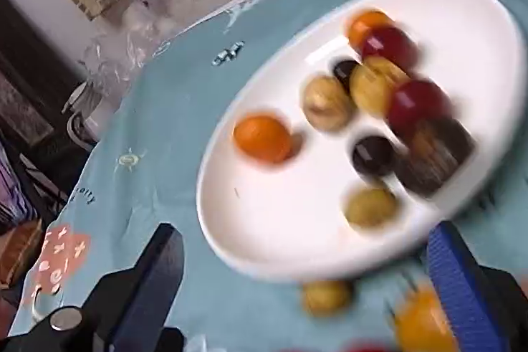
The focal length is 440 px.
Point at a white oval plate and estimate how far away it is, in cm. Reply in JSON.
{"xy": [272, 223], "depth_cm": 30.0}
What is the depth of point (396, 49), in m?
0.304
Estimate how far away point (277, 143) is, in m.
0.322
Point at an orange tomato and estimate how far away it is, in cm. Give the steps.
Position in the image: (364, 22)
Edges: (348, 38), (382, 12)
Size in the image = √((382 − 348)² + (38 − 12)²) = 43 px
True size ≈ 3.5 cm
Depth = focal length × true size / size in the image = 440 × 3.5 / 43 = 35.8 cm
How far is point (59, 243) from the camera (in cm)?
49.9
